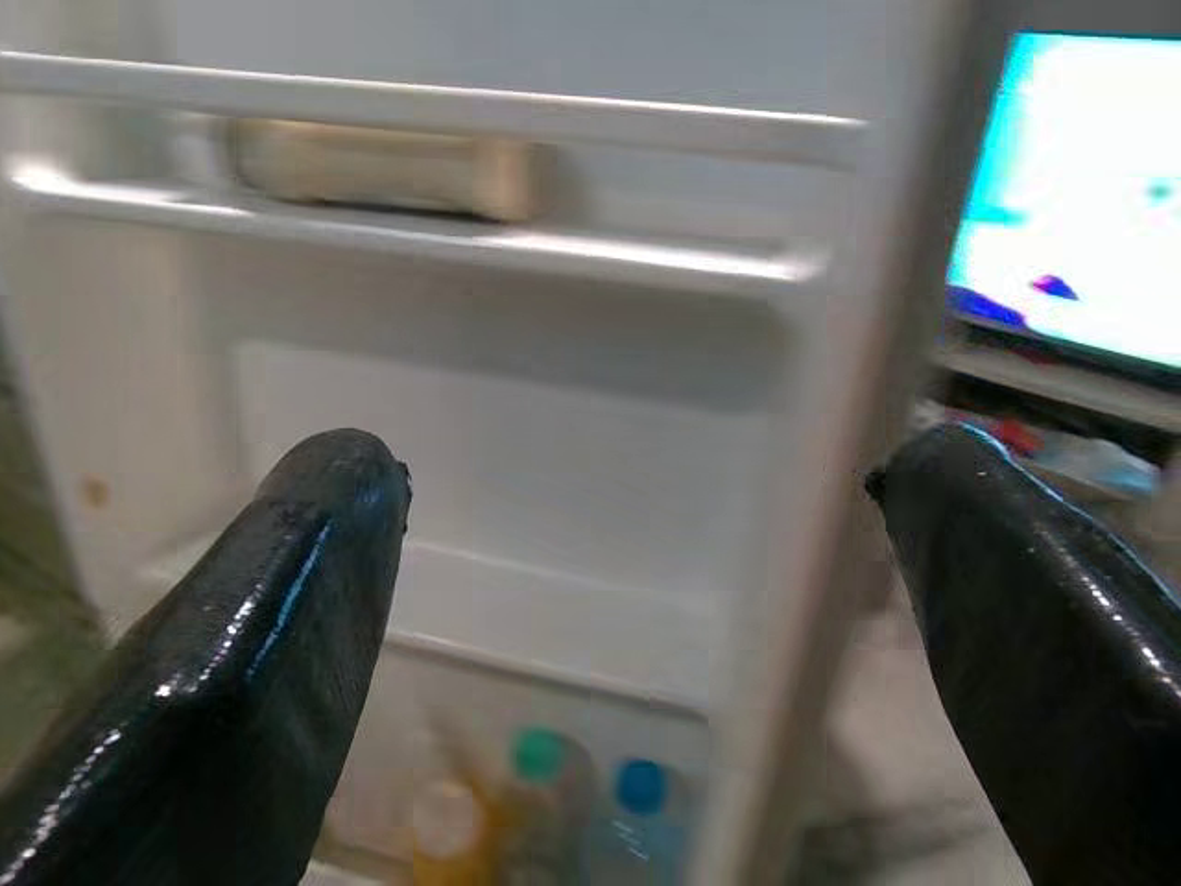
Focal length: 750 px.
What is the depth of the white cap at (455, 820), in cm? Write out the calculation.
True size ≈ 4.0 cm
Opposite edges: (412, 820), (482, 820)
Size in the image = 482 - 412 = 70 px
Depth = focal length × true size / size in the image = 750 × 4.0 / 70 = 42.9 cm
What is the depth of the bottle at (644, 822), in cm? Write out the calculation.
True size ≈ 4.3 cm
Opposite edges: (600, 822), (674, 822)
Size in the image = 674 - 600 = 74 px
Depth = focal length × true size / size in the image = 750 × 4.3 / 74 = 43.6 cm
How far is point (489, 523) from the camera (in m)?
0.40
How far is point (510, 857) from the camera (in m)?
0.45
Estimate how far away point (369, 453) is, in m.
0.09
